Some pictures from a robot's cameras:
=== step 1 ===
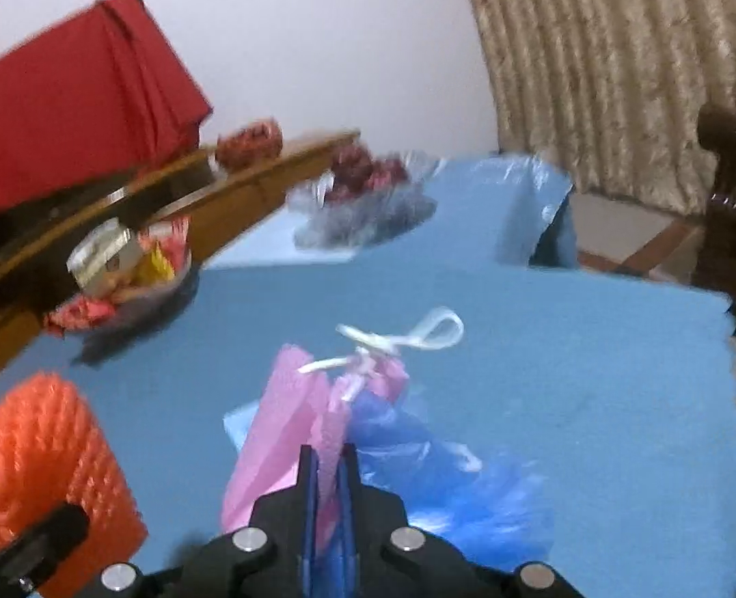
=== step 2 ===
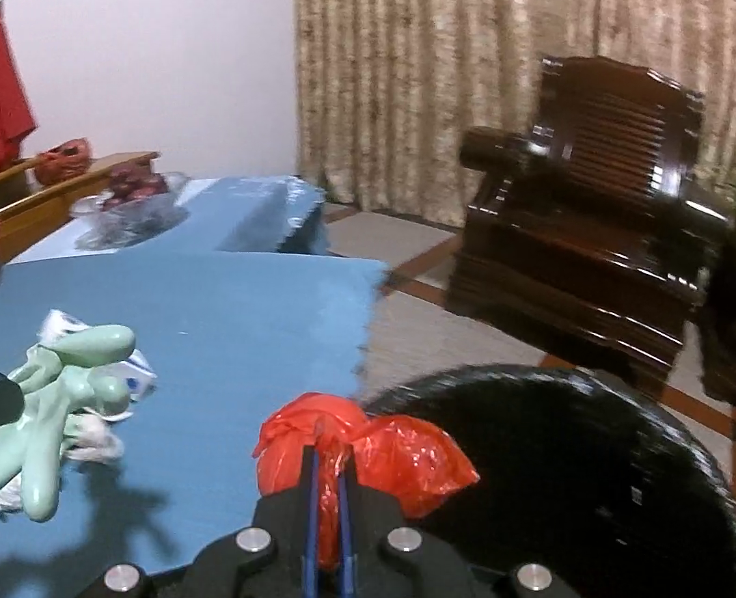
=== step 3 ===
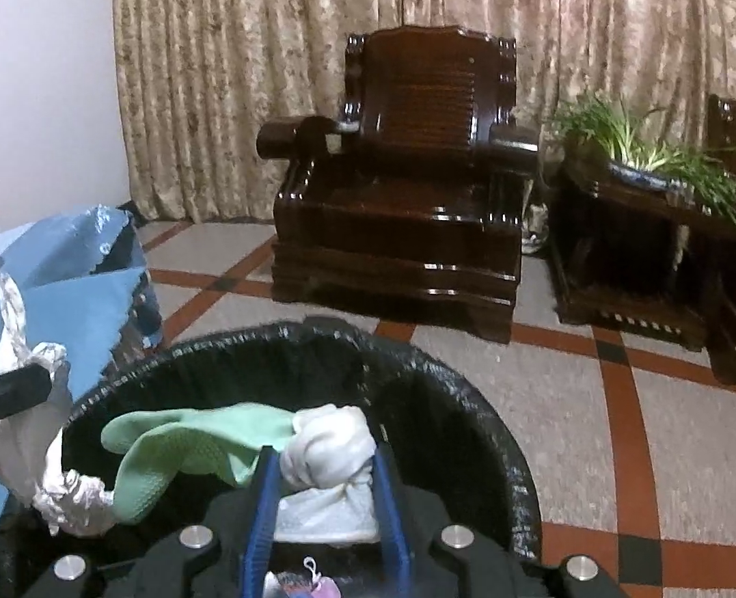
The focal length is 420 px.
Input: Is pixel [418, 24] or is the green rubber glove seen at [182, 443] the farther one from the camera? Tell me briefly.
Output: Farther: pixel [418, 24]
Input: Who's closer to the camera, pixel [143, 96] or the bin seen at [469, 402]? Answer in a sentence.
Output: The bin seen at [469, 402] is the nearer one.
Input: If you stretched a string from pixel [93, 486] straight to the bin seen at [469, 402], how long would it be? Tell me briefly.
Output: Somewhere around 22.4 cm.
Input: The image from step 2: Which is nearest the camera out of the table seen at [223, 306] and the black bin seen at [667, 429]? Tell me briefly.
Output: The black bin, it seems.
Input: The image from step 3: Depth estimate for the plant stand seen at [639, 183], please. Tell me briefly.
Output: 109.9 cm.
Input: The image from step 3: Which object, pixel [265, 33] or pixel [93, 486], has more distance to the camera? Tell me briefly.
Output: Pixel [265, 33], by depth.
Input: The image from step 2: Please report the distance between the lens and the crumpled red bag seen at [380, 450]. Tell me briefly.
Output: 13.0 cm from the camera.
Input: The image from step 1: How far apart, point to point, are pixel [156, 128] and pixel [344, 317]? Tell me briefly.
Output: About 105.6 cm apart.
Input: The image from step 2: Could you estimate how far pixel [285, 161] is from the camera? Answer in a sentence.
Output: It's 258.3 cm away.
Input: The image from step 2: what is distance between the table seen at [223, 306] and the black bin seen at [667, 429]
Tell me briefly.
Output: Just about 48.2 cm.
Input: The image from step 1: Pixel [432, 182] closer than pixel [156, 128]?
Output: Yes
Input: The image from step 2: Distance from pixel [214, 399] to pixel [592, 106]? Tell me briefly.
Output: 173.1 cm
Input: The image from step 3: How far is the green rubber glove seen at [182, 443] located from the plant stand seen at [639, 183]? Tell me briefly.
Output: Straight line: 141.9 cm.
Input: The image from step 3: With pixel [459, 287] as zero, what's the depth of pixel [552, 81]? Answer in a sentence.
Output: Pixel [552, 81] is 24.5 cm farther back.
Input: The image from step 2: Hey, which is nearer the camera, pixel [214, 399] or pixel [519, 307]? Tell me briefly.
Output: Pixel [214, 399].
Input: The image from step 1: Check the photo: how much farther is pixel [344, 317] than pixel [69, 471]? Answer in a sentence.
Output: It's 37.3 cm farther away.
